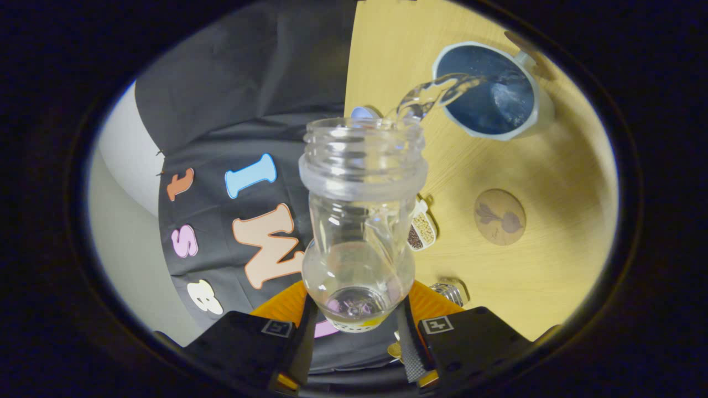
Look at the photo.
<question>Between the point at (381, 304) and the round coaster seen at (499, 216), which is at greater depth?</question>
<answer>the round coaster seen at (499, 216)</answer>
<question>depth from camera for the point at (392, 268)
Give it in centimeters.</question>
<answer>8.9 centimeters</answer>
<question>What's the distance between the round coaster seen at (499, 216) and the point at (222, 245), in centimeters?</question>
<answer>95.9 centimeters</answer>
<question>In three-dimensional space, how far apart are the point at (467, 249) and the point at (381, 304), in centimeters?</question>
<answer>28.9 centimeters</answer>
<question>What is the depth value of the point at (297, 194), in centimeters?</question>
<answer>73.8 centimeters</answer>
